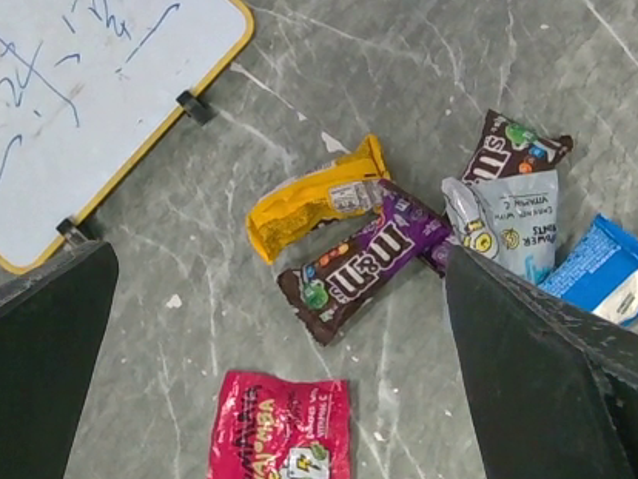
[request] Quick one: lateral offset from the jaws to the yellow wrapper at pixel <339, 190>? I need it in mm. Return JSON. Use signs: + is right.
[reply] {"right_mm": 23}
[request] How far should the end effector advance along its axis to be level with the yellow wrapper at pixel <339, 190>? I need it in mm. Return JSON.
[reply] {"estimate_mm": 189}
